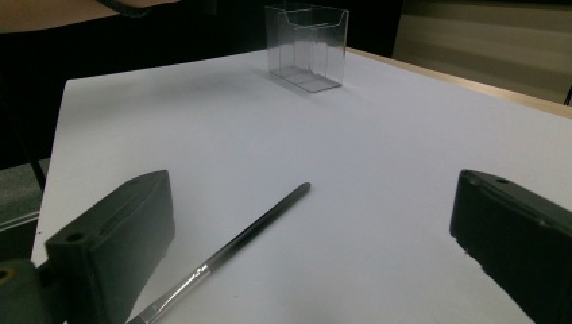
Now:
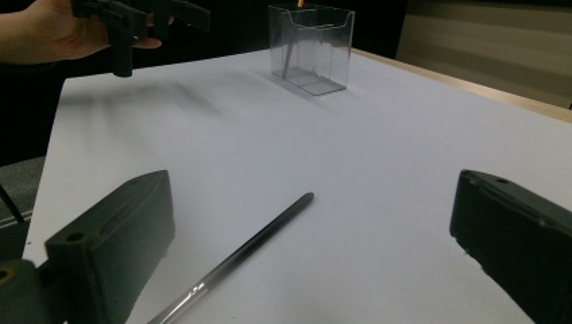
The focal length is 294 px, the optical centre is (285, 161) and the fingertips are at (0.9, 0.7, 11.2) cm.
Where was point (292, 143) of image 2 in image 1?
[289, 138]
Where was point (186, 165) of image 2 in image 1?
[185, 163]
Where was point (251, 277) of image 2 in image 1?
[251, 260]
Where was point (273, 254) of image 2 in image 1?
[270, 240]
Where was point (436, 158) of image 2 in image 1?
[432, 153]
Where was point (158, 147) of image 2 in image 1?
[157, 146]
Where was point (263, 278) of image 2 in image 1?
[262, 262]
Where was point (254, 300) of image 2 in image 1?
[253, 281]
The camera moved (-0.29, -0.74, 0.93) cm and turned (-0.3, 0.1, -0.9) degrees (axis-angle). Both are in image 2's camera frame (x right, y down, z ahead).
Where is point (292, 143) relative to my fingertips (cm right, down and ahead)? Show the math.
Same point in image 1: (289, 138)
Lens distortion: small
With the camera's turn undone = (289, 138) rotated by (0.3, -0.1, 0.9) degrees = (289, 137)
Disparity in y = 137 - 143 = -6 px, too small to triangulate
Depth ≈ 29.5 cm
Right of the camera = (x - centre x) × depth / focal length = (292 - 285) × 29.5 / 294 = 0.7 cm
Down from the camera = (y - centre y) × depth / focal length = (143 - 161) × 29.5 / 294 = -1.8 cm
From the fingertips = (right, down, depth) - fingertips = (0.7, -1.8, 29.5) - (0.9, 0.7, 11.2) = (-0.2, -2.5, 18.3) cm
Between the fingers? no
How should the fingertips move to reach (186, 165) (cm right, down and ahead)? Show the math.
Same point in image 1: (185, 163)
Lens distortion: small
With the camera's turn undone = (185, 163) rotated by (0.3, -0.1, 0.9) degrees = (184, 160)
Disparity in y = 160 - 165 = -5 px, too small to triangulate
Depth ≈ 26.8 cm
Right of the camera = (x - centre x) × depth / focal length = (186 - 285) × 26.8 / 294 = -9.0 cm
Down from the camera = (y - centre y) × depth / focal length = (165 - 161) × 26.8 / 294 = 0.4 cm
From the fingertips = (right, down, depth) - fingertips = (-9.0, 0.4, 26.8) - (0.9, 0.7, 11.2) = (-9.9, -0.3, 15.6) cm
Between the fingers? no
